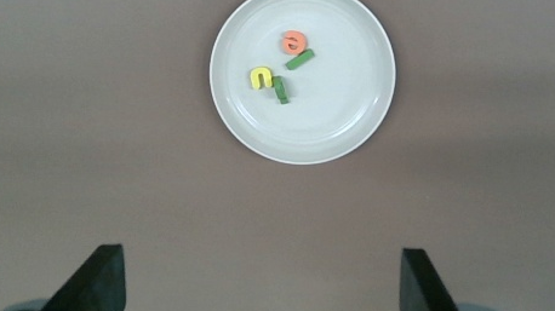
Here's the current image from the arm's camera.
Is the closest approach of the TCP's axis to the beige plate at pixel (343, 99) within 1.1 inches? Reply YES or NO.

NO

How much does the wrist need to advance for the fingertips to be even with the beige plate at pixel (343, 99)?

14.4 inches

